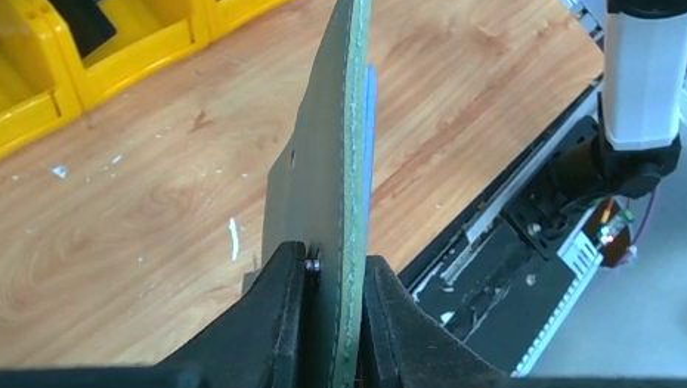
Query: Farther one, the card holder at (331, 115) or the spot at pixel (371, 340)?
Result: The card holder at (331, 115).
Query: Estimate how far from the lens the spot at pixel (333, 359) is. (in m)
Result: 0.106 m.
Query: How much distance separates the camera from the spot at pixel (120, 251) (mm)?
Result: 456 mm.
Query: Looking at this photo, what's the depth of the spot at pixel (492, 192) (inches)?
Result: 25.2 in.
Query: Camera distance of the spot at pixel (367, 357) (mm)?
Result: 102 mm.
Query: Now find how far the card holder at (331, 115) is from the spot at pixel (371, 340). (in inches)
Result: 2.1 in.
